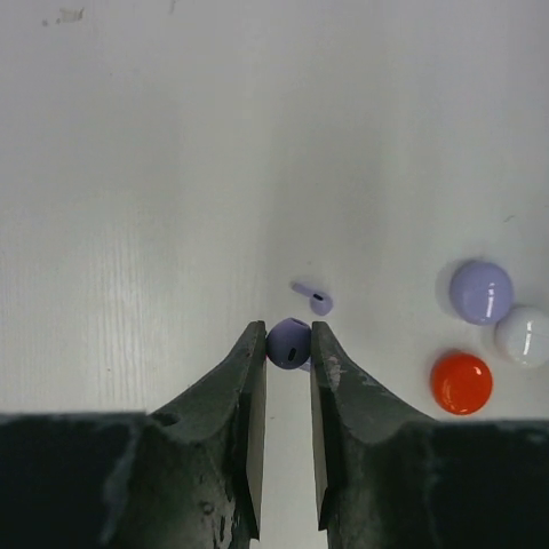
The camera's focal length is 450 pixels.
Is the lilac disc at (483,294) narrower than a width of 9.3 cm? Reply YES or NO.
YES.
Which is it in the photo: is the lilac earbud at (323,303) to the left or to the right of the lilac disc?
Left.
